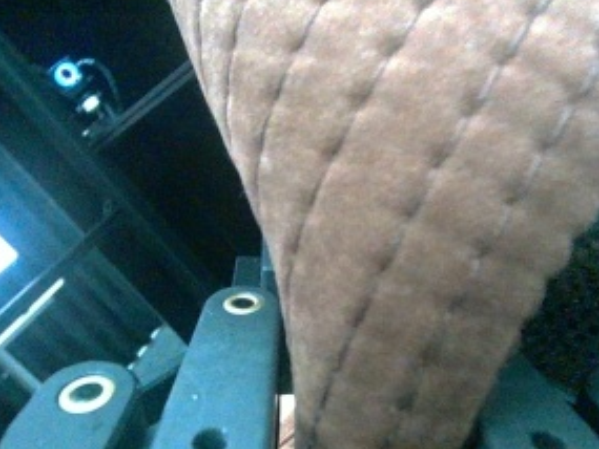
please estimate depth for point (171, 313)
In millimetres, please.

1527 millimetres

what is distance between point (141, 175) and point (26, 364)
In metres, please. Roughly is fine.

0.79 metres

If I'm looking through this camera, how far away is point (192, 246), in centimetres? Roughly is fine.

158 centimetres

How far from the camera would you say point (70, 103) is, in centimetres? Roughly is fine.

133 centimetres

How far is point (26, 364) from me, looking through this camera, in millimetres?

1536 millimetres

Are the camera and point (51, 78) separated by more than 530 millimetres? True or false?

true

